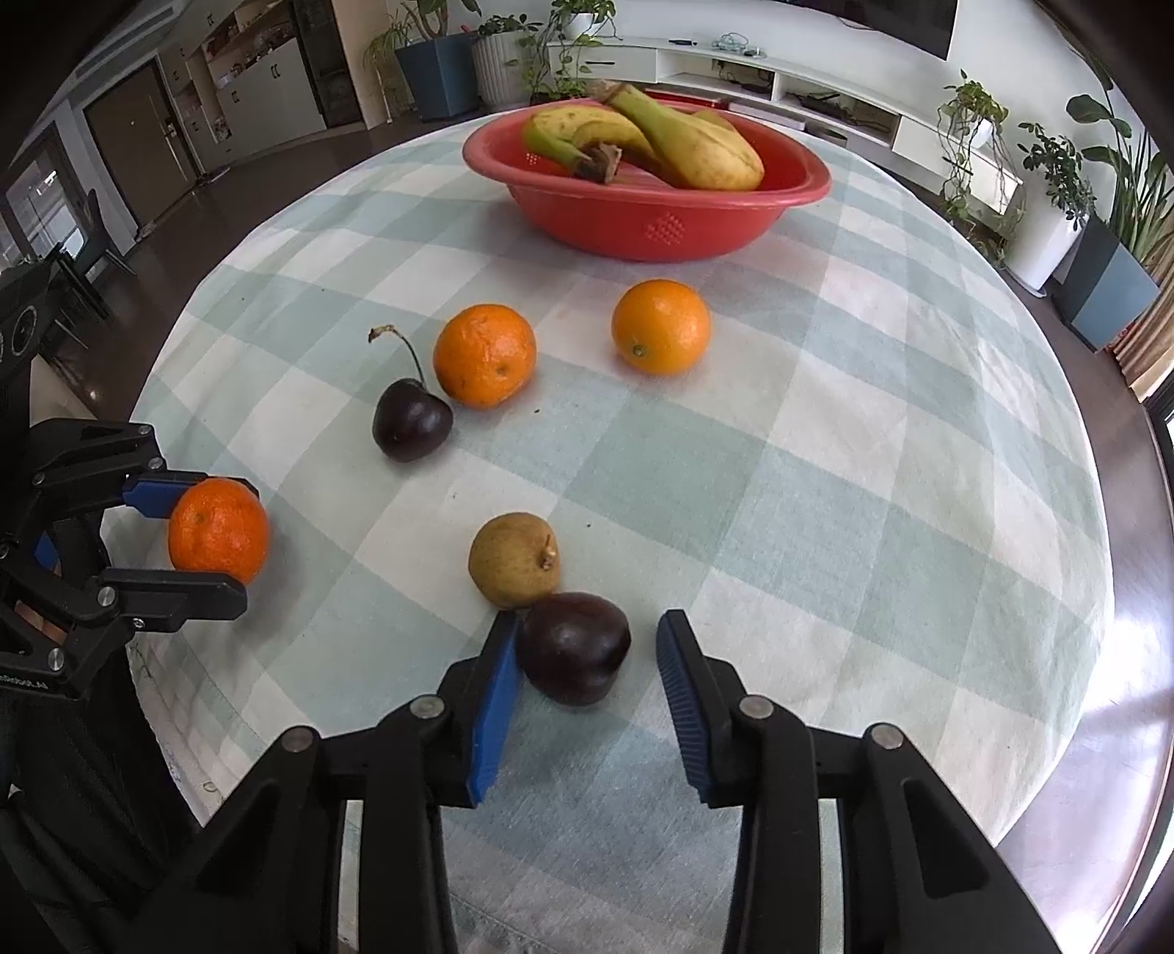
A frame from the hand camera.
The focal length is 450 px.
Measure how far the cherry seen at (x=412, y=428) and the bowl seen at (x=646, y=213) are from each other. Roughly is fine. Answer: approx. 13 centimetres
Measure how far the pear seen at (x=514, y=560) and the dark plum seen at (x=574, y=646) are from each other. Roughly is fine. Answer: approx. 3 centimetres
Measure how far the checked tabletop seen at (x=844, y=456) and the table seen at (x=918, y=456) are from each other. Roughly is fine. Answer: approx. 4 centimetres
Could a parallel gripper set to 4 centimetres close around the pear? Return a boolean. Answer: true
Which of the dark plum and the bowl is the camera farther from? Answer: the bowl
